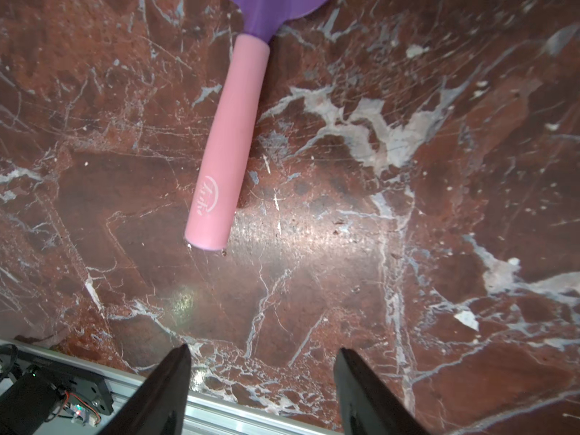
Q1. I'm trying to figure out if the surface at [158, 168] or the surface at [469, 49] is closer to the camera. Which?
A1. surface at [469, 49]

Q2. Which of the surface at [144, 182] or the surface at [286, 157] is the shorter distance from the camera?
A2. surface at [286, 157]

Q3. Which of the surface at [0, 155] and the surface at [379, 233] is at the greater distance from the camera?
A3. surface at [0, 155]

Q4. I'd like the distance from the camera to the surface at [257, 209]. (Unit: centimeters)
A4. 16.2

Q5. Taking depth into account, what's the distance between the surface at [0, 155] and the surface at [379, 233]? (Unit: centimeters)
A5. 30.7

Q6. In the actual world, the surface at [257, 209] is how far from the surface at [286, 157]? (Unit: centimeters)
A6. 3.8

